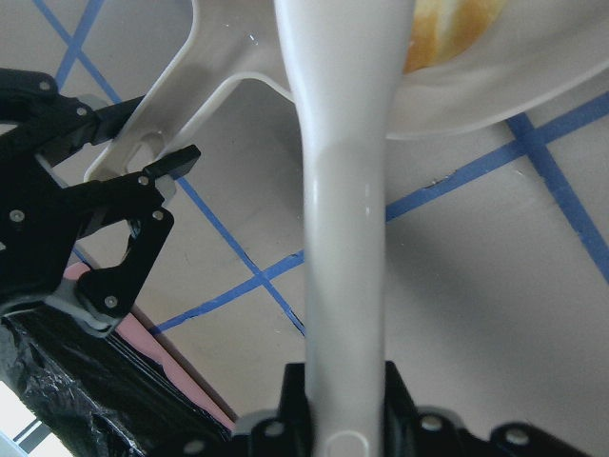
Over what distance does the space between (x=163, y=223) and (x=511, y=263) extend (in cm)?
20.4

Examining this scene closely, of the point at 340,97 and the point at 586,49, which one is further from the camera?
the point at 586,49

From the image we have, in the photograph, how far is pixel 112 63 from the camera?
13.37 inches

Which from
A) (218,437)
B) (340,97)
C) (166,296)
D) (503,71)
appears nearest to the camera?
(340,97)

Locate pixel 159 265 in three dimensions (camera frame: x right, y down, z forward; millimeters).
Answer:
(-150, 36, 454)

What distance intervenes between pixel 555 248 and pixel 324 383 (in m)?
0.191

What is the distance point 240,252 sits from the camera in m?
0.383

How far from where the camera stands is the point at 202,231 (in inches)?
15.50

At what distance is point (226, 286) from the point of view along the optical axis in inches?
16.47

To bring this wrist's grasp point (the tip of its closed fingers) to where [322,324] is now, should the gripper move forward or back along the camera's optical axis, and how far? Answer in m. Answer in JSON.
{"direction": "back", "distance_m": 0.038}

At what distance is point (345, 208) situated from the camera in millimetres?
119

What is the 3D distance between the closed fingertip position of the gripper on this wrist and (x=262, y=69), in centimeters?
14.9

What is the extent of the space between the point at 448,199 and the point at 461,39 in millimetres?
92

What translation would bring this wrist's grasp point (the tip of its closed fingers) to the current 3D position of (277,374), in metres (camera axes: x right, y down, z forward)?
(-0.041, 0.091, 0.296)

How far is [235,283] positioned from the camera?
410 mm

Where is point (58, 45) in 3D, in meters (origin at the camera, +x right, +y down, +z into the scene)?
(-0.201, -0.150, 0.357)

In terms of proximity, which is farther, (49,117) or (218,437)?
(218,437)

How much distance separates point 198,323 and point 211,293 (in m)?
0.059

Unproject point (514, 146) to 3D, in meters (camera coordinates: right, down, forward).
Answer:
(0.111, -0.045, 0.234)

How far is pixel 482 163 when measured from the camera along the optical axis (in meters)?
0.246

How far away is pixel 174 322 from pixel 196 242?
0.461ft

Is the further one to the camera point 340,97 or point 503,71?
point 503,71

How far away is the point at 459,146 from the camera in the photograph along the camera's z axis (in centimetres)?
24.8

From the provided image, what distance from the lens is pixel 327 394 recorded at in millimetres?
122

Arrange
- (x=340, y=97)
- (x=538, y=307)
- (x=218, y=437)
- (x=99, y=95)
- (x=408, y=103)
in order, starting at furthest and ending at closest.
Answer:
(x=218, y=437) > (x=99, y=95) > (x=538, y=307) > (x=408, y=103) > (x=340, y=97)

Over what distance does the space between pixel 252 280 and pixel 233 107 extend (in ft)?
0.516

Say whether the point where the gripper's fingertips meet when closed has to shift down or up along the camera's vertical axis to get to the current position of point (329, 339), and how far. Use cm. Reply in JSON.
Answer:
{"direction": "up", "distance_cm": 2.8}
